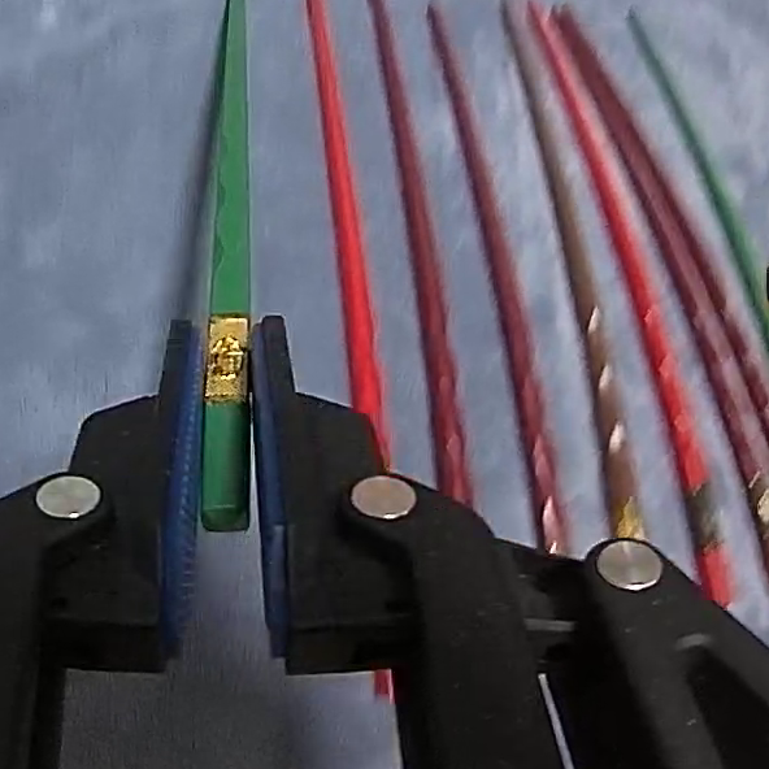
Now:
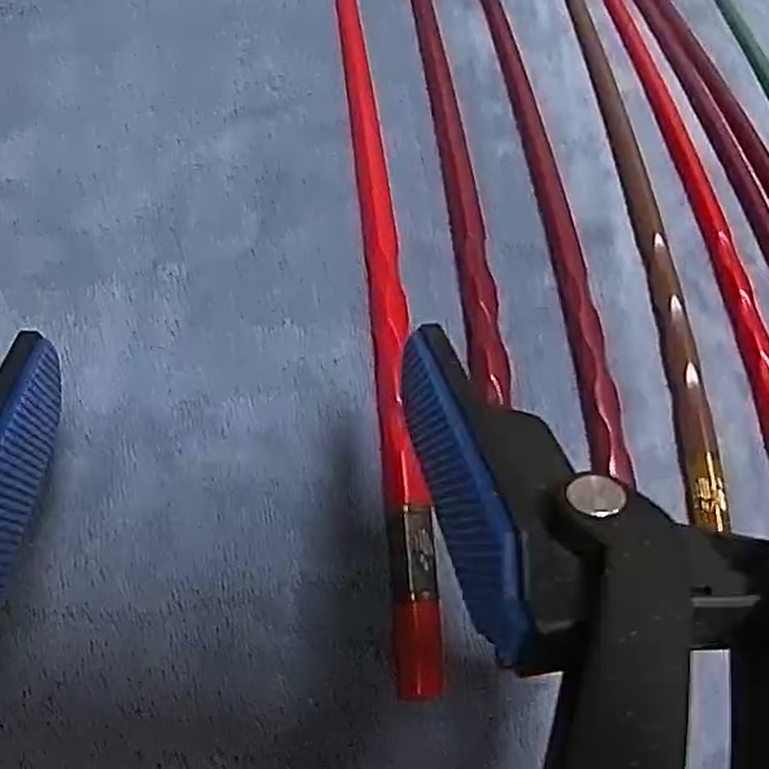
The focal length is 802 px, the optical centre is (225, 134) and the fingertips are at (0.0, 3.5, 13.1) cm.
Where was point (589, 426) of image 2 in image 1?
[529, 481]
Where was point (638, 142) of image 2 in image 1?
[582, 225]
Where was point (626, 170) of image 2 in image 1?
[571, 253]
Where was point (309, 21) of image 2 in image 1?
[296, 113]
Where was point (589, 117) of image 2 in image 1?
[539, 203]
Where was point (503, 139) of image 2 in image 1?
[464, 228]
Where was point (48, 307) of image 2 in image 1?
[81, 381]
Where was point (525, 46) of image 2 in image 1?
[485, 136]
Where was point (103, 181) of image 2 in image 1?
[120, 266]
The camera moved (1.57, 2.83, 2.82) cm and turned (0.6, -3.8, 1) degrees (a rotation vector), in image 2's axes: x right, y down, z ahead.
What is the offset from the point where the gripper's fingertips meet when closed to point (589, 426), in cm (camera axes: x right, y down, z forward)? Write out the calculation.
In image 1: (529, 481)
Lens distortion: too large to triangulate
Estimated depth ≈ 15.6 cm
Right of the camera ≈ 8.1 cm
Down from the camera ≈ 6.5 cm
Offset = (right, down, depth) − fingertips = (8.1, 6.5, 15.6) − (0.0, 3.5, 13.1) = (8.1, 3.0, 2.5) cm
If I closed now, would that point be between the fingertips? no
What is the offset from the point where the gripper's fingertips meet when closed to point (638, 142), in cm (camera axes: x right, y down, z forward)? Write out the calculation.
In image 1: (582, 225)
Lens distortion: too large to triangulate
Estimated depth ≈ 21.0 cm
Right of the camera ≈ 11.9 cm
Down from the camera ≈ 0.2 cm
Offset = (right, down, depth) − fingertips = (11.9, 0.2, 21.0) − (0.0, 3.5, 13.1) = (11.9, -3.3, 7.9) cm
If I closed now, would that point be between the fingertips? no
